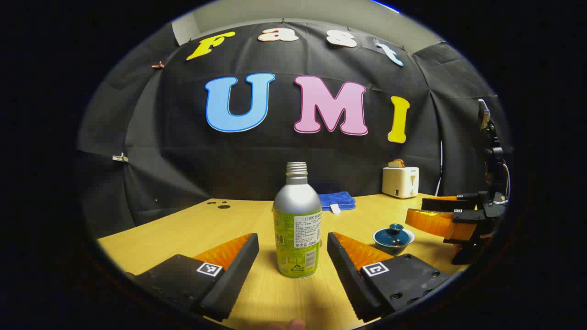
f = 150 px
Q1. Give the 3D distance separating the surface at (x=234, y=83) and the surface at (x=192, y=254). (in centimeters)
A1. Around 58.2 cm.

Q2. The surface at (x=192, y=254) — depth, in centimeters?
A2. Around 16.6 cm.

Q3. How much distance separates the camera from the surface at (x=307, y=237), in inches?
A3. Around 5.5 in.

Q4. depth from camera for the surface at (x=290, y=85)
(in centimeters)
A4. Around 44.5 cm.

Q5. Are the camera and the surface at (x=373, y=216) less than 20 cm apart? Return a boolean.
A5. False

